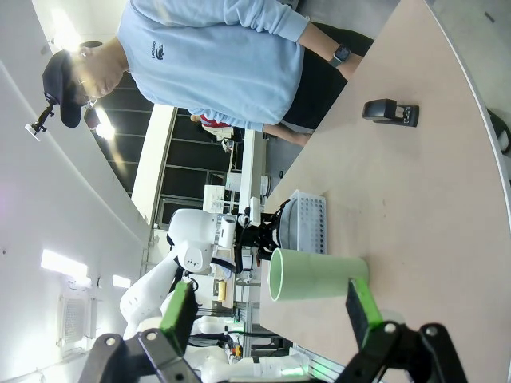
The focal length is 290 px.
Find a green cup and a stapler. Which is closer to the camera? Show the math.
Green cup: at (315, 275), depth ≈ 43.1 cm
Stapler: at (390, 112), depth ≈ 35.9 cm
Comparison: 35.9 < 43.1
Answer: stapler
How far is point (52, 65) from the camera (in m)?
0.614
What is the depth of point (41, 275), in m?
1.975
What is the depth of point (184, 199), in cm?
594.1
